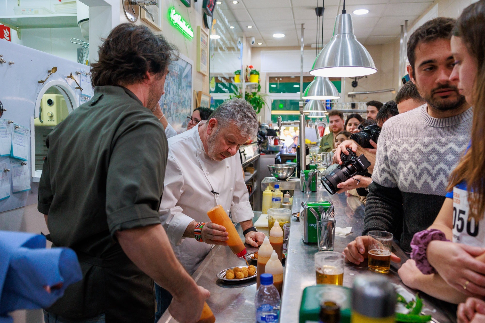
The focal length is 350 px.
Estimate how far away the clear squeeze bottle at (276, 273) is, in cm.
127.3
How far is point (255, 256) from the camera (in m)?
1.846
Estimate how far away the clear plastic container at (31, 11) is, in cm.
324.0
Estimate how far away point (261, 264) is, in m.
1.368
